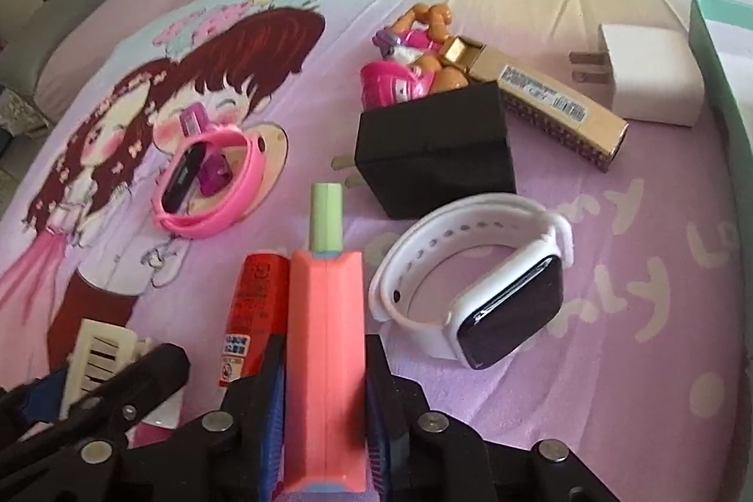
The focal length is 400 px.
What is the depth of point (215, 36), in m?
0.30
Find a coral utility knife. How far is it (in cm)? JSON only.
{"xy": [326, 303], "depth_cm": 9.7}
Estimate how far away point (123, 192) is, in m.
0.25
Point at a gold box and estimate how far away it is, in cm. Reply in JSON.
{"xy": [553, 101], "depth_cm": 11.9}
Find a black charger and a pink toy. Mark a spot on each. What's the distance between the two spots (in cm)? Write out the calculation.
Black charger: at (435, 153), depth ~ 11.5 cm
Pink toy: at (396, 69), depth ~ 13.8 cm
Gap across the image ~ 3.9 cm
Depth gap = 13.8 - 11.5 = 2.3 cm
Straight-line distance = sqrt(gap across the image**2 + depth gap**2) = sqrt(3.9**2 + 2.3**2) = 4.5 cm
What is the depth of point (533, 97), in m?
0.12
